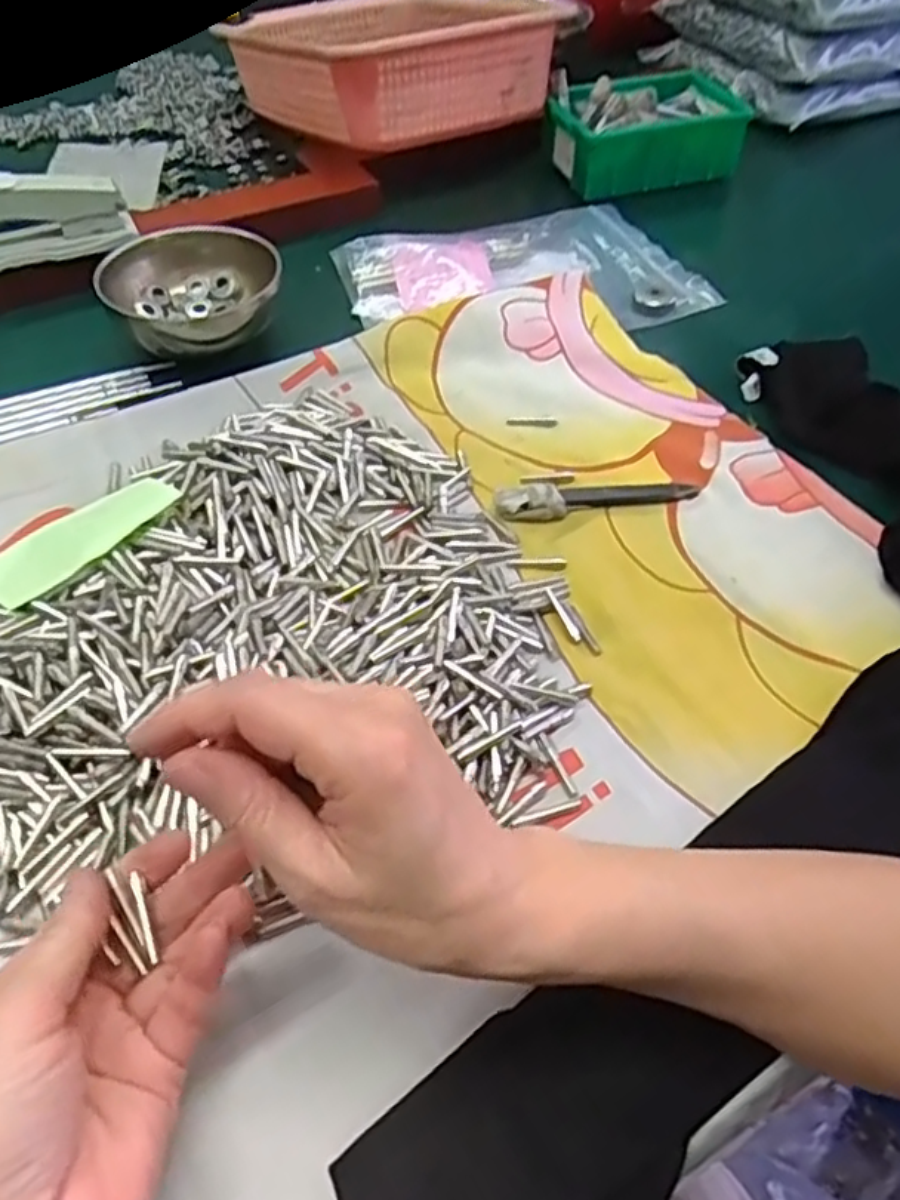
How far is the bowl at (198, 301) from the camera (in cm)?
53.8
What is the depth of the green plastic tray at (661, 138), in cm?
69.8
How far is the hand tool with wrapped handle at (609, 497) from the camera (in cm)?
45.1
